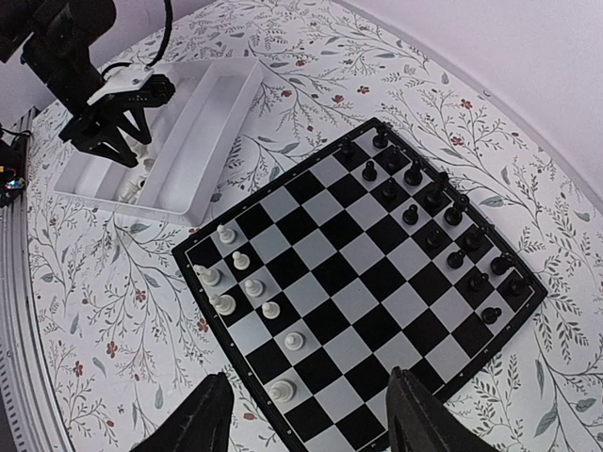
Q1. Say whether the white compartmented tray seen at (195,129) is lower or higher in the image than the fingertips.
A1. higher

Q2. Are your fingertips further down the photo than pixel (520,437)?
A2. no

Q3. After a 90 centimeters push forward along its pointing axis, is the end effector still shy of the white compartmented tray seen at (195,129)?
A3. no

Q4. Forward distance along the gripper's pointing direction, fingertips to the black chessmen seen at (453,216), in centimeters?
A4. 20.6 centimeters

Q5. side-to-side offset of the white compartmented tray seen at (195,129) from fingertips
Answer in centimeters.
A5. 15.0 centimeters left

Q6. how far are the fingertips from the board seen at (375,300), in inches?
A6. 7.6 inches

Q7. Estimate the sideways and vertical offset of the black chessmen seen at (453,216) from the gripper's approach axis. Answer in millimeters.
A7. 148 millimeters right / 31 millimeters down

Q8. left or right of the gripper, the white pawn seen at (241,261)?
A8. left

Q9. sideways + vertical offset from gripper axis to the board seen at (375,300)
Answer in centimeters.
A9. 6.4 centimeters right / 9.2 centimeters down

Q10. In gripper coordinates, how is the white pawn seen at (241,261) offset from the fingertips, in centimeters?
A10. 5.9 centimeters left / 7.4 centimeters down / 19.7 centimeters forward

